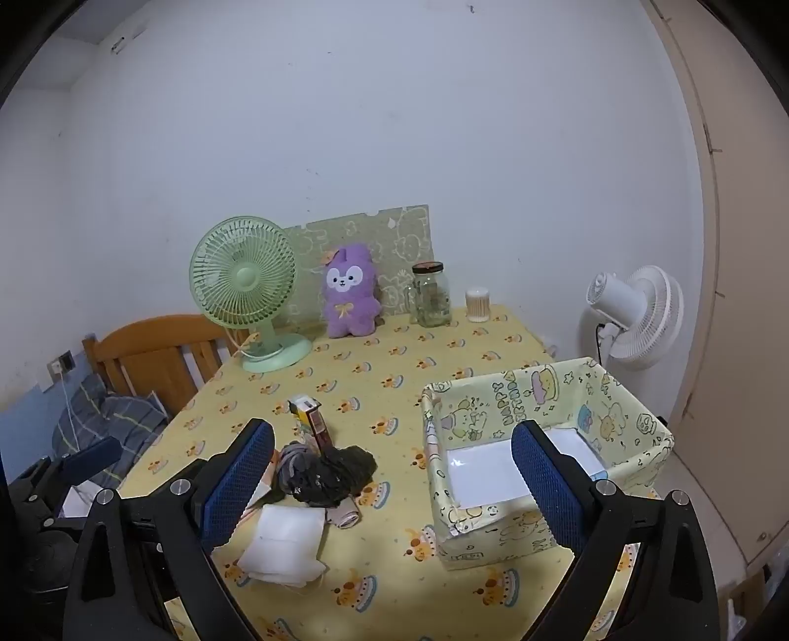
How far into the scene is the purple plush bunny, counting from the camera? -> 686 mm
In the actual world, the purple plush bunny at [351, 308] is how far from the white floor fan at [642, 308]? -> 724 mm
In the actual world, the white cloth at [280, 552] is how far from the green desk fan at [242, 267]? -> 453 mm
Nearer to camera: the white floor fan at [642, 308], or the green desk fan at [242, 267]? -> the green desk fan
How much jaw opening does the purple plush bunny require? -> 116 mm
